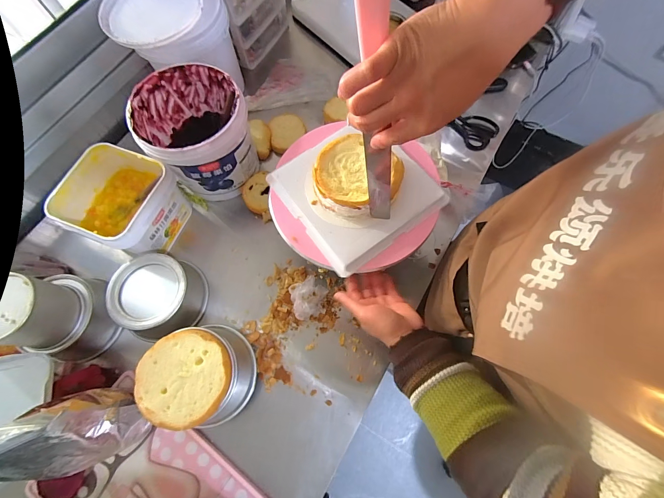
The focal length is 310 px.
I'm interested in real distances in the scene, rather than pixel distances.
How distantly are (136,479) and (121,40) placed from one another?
769mm

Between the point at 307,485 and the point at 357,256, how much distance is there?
377 millimetres

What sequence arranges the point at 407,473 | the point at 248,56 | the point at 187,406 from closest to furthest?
the point at 187,406 → the point at 248,56 → the point at 407,473

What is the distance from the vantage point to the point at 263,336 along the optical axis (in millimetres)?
577

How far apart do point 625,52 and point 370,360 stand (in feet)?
3.906

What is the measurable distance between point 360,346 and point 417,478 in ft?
2.905

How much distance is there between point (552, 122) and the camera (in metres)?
1.097

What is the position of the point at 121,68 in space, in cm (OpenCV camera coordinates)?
(-44.9, -38.6, 66.4)

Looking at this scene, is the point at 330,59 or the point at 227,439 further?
the point at 330,59

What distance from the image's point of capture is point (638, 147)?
0.225 meters

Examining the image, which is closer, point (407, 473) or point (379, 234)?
point (379, 234)

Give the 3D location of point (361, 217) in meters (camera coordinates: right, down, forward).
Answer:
(0.048, -0.050, 0.501)

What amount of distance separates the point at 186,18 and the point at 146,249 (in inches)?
17.68

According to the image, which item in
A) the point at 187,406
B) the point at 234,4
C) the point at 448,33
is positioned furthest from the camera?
the point at 234,4

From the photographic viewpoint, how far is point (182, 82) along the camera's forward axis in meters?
0.601

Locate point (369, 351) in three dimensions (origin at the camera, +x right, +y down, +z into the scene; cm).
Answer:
(6.8, 18.7, 56.5)

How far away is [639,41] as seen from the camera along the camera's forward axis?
90.4cm

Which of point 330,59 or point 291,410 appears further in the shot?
point 330,59

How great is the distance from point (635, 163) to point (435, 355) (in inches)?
10.71

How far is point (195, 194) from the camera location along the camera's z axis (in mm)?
669

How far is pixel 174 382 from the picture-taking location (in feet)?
1.453

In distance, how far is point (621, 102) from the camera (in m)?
1.018

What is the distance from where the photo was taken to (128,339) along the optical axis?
0.627m
